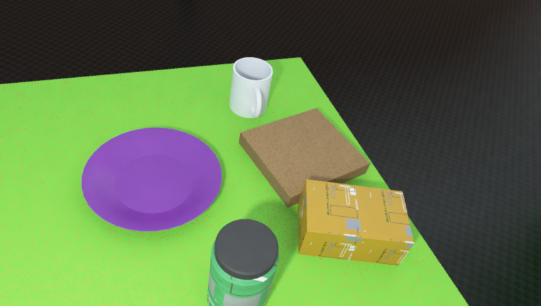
[request] how far away is the plate located at <151, 179> from the camera in this shot
I need it in cm.
[reply] 68.9 cm
[request] which is deeper the jar located at <242, 264> or the box located at <353, 223>
[reply] the box
[request] Can you tell me whether the mug located at <250, 88> or point <503, 59> is closer to the camera?
[reply] the mug located at <250, 88>
[request] I need the actual distance from the box located at <353, 223> to the mug located at <250, 88>, not the on-screen one. I need it in cm.
[reply] 31.8 cm
[request] What's the distance between the jar located at <242, 264> and the plate located at <151, 179>, in cm?
[reply] 29.2 cm
[request] Distance of point <201, 202> relative to point <476, 167>, in cm?
[reply] 154.4 cm
[request] Estimate depth: point <201, 202>. I need it in cm.
[reply] 65.8 cm
[request] camera to point <211, 156> distance pls
I need it in cm.
[reply] 71.9 cm
